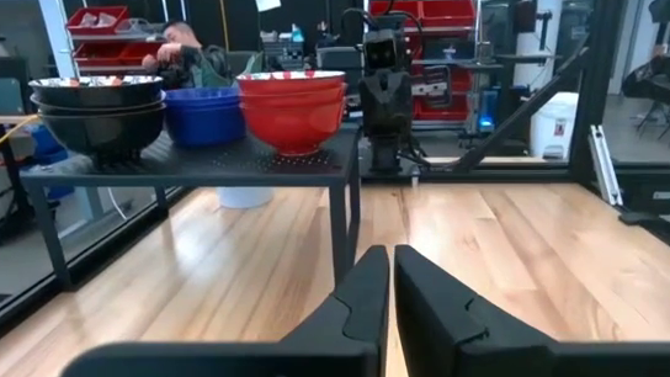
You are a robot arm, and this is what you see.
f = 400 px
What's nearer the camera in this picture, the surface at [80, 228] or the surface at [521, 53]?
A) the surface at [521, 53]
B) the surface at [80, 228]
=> B
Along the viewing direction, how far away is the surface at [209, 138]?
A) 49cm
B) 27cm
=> A
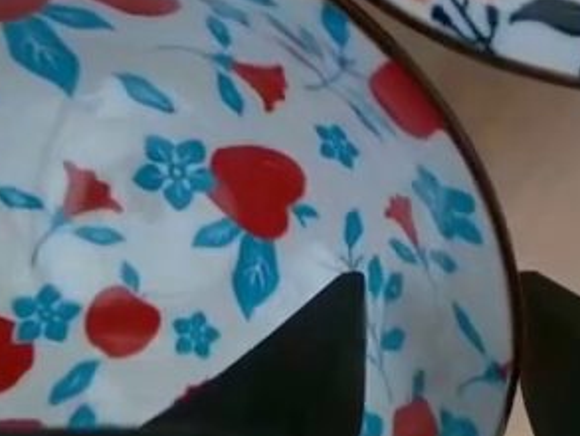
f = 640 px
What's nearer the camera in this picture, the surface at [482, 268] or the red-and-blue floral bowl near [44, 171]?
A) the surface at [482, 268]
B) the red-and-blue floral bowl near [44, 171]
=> A
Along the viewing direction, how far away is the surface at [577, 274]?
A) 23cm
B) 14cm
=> B
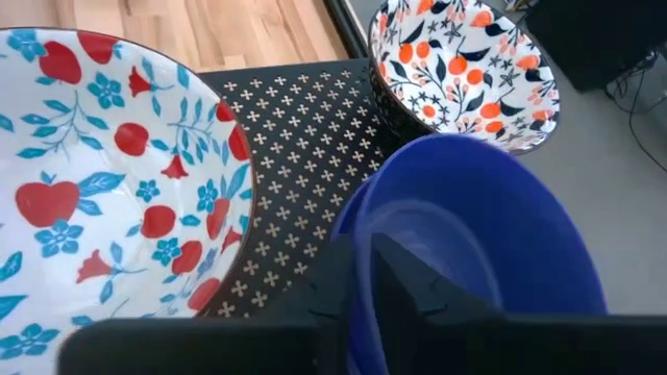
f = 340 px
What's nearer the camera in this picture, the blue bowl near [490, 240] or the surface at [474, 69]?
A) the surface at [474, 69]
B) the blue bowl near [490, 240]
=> B
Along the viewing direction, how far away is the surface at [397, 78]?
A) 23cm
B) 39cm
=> A
